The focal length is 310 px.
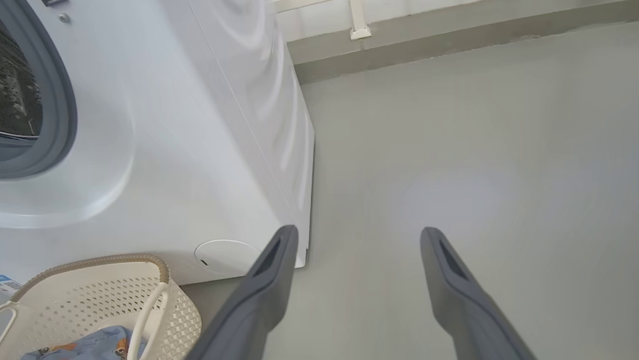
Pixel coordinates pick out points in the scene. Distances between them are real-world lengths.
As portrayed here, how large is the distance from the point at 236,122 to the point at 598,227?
531mm

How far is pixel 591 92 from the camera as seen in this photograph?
64.7cm

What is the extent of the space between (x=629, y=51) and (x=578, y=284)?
74.4cm

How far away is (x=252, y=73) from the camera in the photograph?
0.408 m

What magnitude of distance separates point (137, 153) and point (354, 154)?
1.502 ft

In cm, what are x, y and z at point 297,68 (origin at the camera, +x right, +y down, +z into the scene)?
(-6.8, -34.3, 98.0)

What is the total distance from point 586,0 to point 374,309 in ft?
3.646

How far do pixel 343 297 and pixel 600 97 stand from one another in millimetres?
709

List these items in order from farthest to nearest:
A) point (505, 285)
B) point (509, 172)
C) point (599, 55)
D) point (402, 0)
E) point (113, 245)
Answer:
point (402, 0)
point (599, 55)
point (509, 172)
point (113, 245)
point (505, 285)

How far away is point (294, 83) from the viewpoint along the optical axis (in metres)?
0.634

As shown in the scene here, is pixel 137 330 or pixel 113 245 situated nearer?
pixel 137 330

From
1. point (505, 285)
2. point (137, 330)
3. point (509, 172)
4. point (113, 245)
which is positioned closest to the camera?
point (137, 330)

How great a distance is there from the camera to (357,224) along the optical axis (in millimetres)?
563

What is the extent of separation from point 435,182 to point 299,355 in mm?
376

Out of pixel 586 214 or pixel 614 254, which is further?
pixel 586 214

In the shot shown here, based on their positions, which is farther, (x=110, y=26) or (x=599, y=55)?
(x=599, y=55)

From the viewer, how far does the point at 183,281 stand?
53.5cm

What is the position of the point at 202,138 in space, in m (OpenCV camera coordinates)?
(-0.118, -0.042, 0.329)

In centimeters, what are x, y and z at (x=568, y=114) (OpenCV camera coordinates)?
(53.2, -14.0, 61.8)

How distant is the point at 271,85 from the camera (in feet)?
1.593

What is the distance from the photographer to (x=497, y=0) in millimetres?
977

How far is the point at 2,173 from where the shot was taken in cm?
39.4

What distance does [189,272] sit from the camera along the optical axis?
51.3 centimetres
